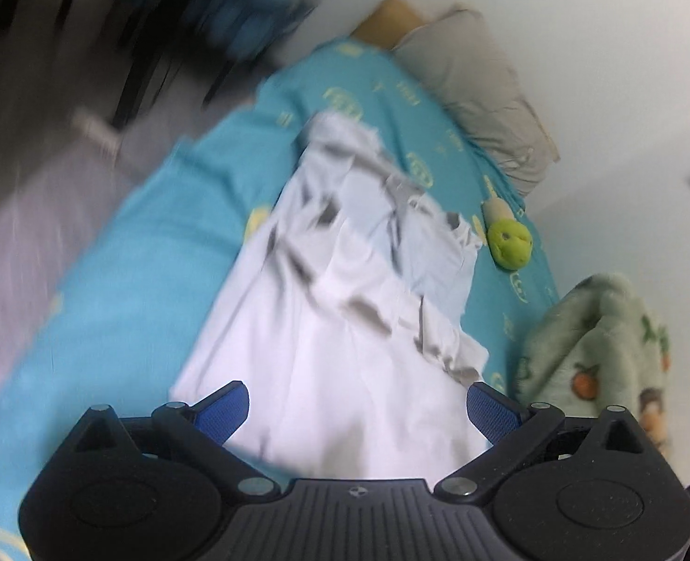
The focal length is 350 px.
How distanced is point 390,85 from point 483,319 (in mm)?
611

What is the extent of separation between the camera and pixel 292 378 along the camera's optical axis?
0.239m

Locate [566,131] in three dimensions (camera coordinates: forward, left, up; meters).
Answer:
(1.109, -0.890, 0.628)

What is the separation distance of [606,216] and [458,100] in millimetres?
771

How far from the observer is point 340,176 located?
36.1 centimetres

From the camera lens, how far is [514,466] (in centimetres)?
6.1

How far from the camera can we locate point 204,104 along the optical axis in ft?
2.939

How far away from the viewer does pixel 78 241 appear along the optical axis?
523 mm

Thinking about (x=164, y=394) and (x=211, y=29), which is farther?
(x=211, y=29)

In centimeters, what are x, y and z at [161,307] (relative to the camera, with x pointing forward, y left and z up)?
(21.5, 12.7, -1.7)

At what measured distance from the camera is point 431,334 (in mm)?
345

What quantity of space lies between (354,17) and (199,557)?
1.370 m

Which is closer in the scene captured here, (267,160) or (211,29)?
(267,160)

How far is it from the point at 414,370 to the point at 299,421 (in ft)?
0.453

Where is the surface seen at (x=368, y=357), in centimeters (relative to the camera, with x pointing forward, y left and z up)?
(28.4, -2.0, -6.4)

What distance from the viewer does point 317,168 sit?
1.126 feet

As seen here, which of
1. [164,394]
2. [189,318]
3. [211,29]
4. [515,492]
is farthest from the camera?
[211,29]

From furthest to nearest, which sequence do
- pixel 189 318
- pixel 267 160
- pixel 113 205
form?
pixel 113 205 → pixel 267 160 → pixel 189 318

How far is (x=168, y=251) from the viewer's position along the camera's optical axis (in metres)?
0.238

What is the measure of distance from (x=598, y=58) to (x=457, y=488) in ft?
4.976

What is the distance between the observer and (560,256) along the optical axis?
1.206 m

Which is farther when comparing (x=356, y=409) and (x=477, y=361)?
(x=477, y=361)

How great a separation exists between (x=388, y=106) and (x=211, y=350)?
2.034 feet
